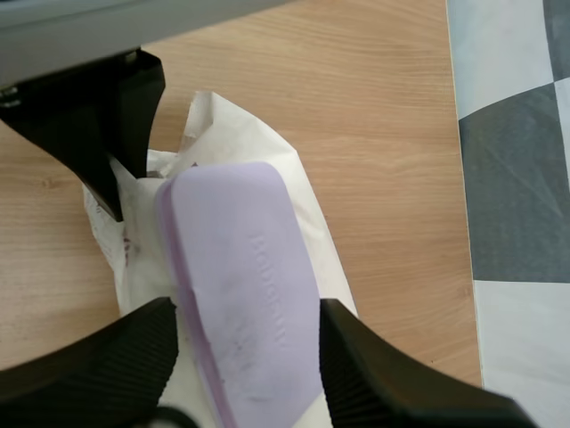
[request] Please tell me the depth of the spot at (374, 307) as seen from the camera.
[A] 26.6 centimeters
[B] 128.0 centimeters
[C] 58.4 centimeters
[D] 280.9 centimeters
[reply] A
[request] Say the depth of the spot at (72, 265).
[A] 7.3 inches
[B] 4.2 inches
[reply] A
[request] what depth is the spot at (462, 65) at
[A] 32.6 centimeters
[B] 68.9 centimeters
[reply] A
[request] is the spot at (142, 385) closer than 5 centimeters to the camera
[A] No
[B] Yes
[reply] A
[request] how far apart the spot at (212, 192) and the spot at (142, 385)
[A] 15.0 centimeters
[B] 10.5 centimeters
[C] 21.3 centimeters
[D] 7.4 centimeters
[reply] D
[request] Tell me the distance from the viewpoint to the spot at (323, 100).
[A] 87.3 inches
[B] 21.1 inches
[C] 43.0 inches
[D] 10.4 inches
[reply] D
